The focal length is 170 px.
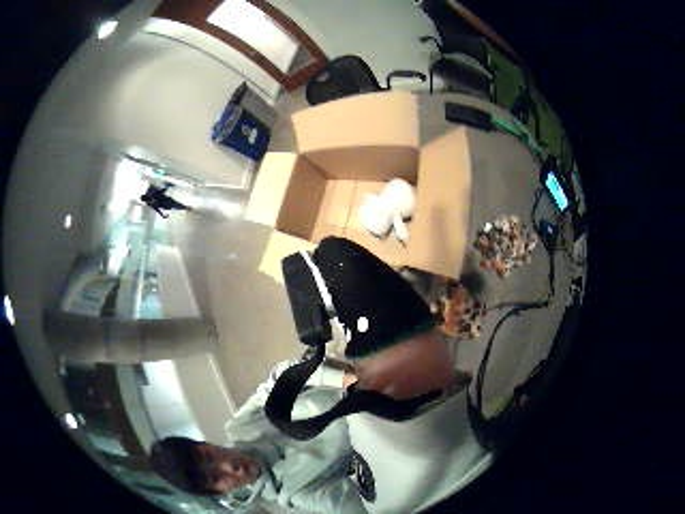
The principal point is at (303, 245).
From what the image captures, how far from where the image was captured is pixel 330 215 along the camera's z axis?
1.675ft

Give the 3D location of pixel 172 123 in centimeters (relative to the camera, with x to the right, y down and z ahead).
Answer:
(-153.5, -143.7, 129.2)

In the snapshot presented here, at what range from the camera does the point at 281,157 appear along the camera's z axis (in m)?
0.428

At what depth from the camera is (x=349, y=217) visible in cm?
47.1

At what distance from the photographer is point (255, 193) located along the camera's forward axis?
0.462m

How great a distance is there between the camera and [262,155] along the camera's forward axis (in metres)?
2.128

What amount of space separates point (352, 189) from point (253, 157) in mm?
2095

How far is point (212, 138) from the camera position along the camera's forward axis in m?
1.703

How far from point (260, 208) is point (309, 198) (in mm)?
149

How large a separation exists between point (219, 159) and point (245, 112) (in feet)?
2.382

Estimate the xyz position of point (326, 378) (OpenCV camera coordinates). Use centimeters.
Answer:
(8.6, 50.7, 52.3)

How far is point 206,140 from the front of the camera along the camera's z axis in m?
1.681

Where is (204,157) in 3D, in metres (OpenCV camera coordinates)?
(-1.268, -1.132, 1.758)

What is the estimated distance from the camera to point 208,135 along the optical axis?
1.677 metres

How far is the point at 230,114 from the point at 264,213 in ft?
6.956

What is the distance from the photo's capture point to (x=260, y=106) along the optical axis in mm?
1904
